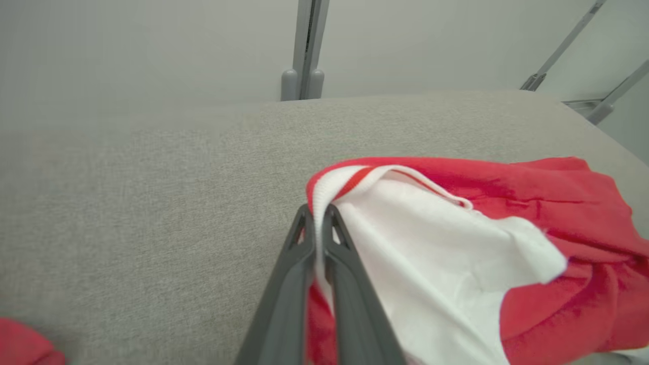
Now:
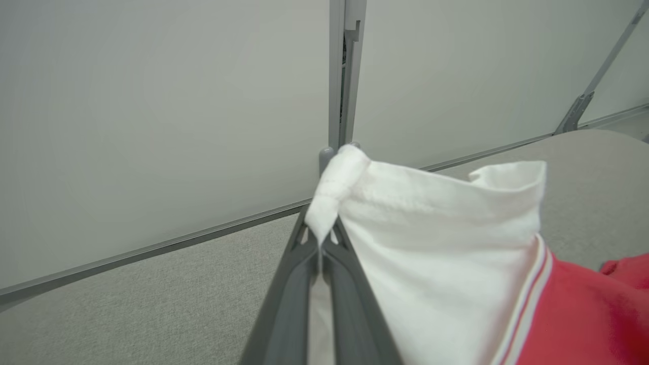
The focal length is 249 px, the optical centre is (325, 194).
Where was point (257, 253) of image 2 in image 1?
[211, 116]
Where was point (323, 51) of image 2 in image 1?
out of view
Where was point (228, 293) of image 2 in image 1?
[178, 138]
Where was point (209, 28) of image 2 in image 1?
out of view
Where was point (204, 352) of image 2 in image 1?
[148, 174]
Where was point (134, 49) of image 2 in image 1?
out of view
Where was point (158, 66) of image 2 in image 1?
out of view
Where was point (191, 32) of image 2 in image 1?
out of view
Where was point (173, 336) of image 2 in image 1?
[119, 161]
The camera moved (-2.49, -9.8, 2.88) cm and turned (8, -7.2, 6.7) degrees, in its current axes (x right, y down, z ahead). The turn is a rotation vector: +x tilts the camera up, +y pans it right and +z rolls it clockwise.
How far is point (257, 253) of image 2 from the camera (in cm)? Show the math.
Match in image 1: (211, 116)
Lens distortion: small
Corrected for the turn = (211, 116) rotated by (-8, 7.2, -6.7) degrees = (244, 166)
Parallax in y = 166 - 253 = -87 px
Pixels from centre = 166 - 194 = -28 px
Depth = (focal length * move down - pixels from centre * move ahead) / parallax = (249 * (-9.8) - (-28) * 2.88) / (-87) = (-2440.2 - (-80.64)) / (-87) = -2359.56 / (-87) = 27.1 cm
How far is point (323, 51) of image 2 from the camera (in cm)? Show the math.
Match in image 1: out of view, so can't triangulate
Depth by eye: about 46.8 cm
